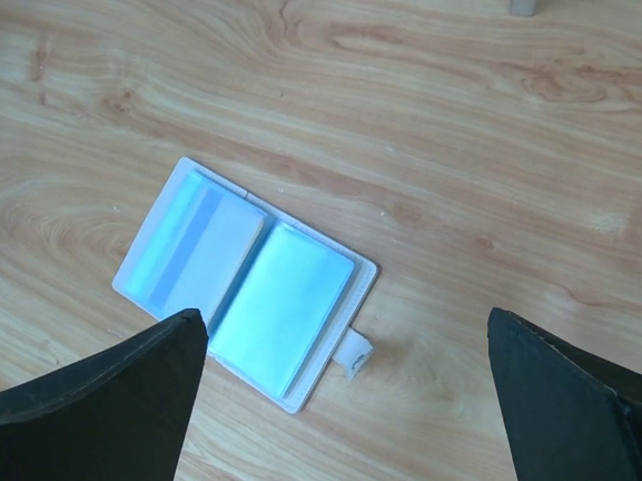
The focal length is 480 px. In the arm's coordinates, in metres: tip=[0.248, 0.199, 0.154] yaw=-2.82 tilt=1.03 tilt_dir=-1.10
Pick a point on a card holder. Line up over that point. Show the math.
Card holder: at (227, 258)
Going straight down, the gripper lands at: (395, 326)
Gap right in the image ≈ -0.104 m
Gap up in the image ≈ 0.043 m
Image right, in the arm's axes = (cos(yaw), sin(yaw)) = (cos(-2.82), sin(-2.82)) = (-0.949, -0.316)
Image up, in the arm's axes = (-sin(yaw), cos(yaw)) = (0.316, -0.949)
Move = gap right * image right + gap up * image up = -0.104 * (-0.949, -0.316) + 0.043 * (0.316, -0.949) = (0.112, -0.008) m
Target = tip + move = (0.248, 0.199) + (0.112, -0.008) = (0.360, 0.191) m
Length of the move = sqrt(0.112^2 + (-0.008)^2) = 0.112 m
Lined up before moving (within 0.02 m)? 0.112 >= 0.02, so no
